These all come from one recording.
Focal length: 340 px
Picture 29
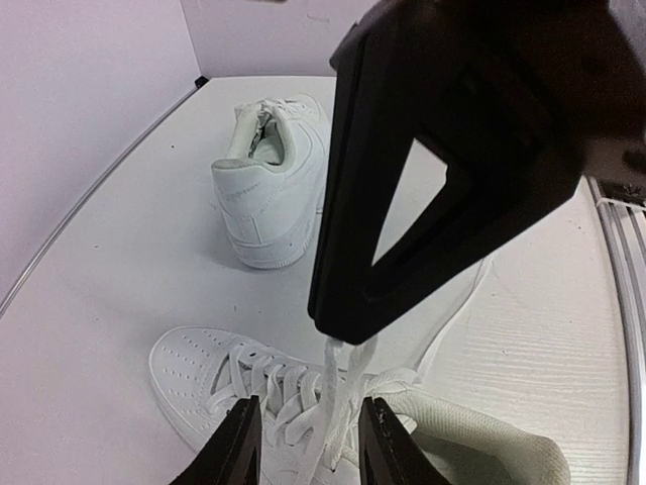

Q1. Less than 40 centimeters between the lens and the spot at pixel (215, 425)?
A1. yes

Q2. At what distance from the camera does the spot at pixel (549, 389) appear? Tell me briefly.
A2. Roughly 21.5 centimeters.

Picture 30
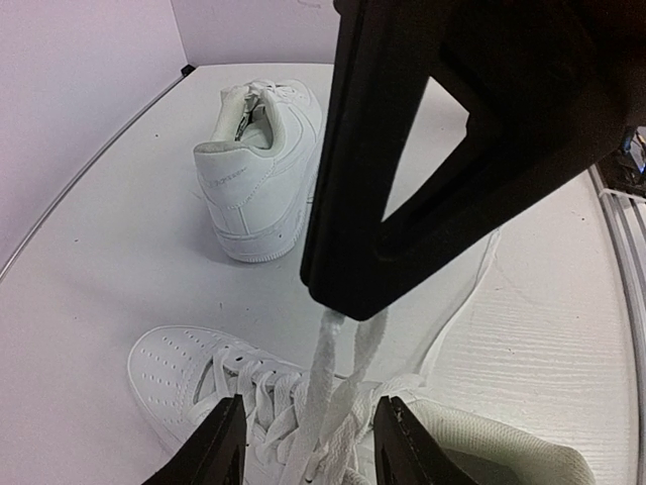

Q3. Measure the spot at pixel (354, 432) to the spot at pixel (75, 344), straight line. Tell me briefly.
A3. Best guess: 28.7 centimeters.

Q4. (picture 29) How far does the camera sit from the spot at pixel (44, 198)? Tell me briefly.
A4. About 42.0 centimeters from the camera.

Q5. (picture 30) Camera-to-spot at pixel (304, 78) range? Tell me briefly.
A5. Looks like 54.3 centimeters.

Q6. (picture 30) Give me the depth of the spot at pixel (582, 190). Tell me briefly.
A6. Roughly 32.7 centimeters.

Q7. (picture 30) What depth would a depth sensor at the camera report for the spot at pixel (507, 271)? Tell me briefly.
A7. It's roughly 27.3 centimeters from the lens.

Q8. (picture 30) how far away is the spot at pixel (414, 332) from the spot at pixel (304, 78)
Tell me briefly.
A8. It's about 46.1 centimeters.

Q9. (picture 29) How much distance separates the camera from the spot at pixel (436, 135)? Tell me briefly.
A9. It's about 7.5 centimeters away.

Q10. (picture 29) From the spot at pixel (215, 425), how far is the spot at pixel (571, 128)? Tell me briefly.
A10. ~21.9 centimeters

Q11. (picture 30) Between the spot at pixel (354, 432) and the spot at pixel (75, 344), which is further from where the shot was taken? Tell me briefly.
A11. The spot at pixel (75, 344) is farther.

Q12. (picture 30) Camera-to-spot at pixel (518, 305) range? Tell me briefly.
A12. It's about 25.0 centimeters away.

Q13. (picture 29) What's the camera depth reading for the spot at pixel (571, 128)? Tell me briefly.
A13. The spot at pixel (571, 128) sits about 6.2 centimeters away.

